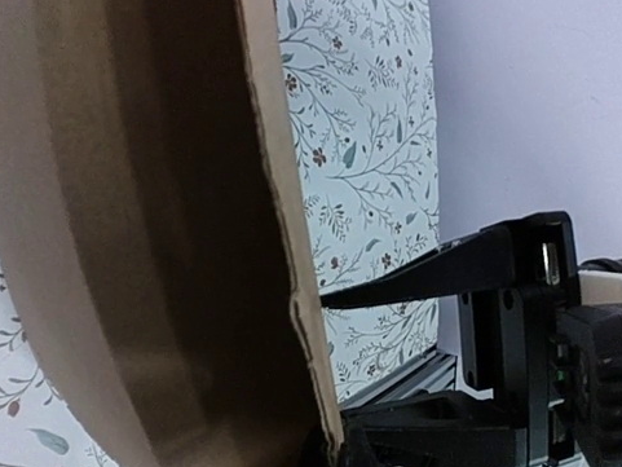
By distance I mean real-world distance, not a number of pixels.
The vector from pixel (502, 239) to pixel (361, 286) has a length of 5.4 centimeters.
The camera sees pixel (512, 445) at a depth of 13.6 centimeters.
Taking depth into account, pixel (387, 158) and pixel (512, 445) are 40.4 centimeters apart.
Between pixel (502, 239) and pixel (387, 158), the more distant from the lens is pixel (387, 158).
